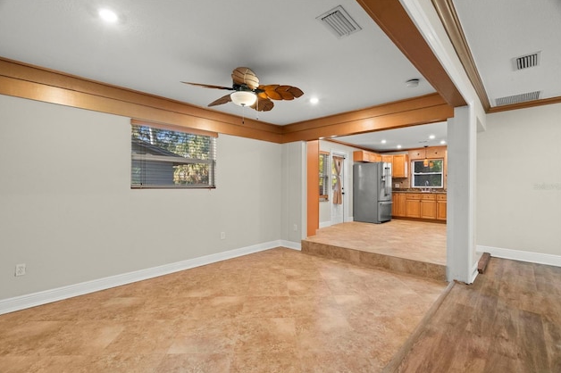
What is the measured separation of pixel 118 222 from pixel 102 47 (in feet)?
6.86

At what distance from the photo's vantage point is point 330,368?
1.87m

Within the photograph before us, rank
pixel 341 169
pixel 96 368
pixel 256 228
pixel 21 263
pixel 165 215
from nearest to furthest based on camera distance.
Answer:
pixel 96 368 → pixel 21 263 → pixel 165 215 → pixel 256 228 → pixel 341 169

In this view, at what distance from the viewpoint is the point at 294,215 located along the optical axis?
541 centimetres

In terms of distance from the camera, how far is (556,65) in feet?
9.38

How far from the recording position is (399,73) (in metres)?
2.94

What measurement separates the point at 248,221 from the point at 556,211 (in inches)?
195

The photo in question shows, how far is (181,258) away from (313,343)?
8.63 ft

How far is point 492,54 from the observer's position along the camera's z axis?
263 cm

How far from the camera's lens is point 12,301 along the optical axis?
106 inches

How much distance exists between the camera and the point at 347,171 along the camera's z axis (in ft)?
26.3

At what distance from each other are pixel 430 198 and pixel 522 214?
3688 millimetres

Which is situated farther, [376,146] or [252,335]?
[376,146]

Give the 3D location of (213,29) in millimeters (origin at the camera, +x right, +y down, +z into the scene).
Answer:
(-558, -1305, 2158)

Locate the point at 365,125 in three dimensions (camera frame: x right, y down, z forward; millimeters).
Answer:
(1411, -1014, 4329)

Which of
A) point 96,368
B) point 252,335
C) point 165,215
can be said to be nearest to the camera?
point 96,368

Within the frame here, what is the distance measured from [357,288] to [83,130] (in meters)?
3.91

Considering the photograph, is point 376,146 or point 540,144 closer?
point 540,144

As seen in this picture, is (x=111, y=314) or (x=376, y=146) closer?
(x=111, y=314)

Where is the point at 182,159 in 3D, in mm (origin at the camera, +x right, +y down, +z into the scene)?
(-1548, -432, 4123)

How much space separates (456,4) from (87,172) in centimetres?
405

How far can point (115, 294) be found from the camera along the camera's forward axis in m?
3.12

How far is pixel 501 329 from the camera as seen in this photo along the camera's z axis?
2297 millimetres
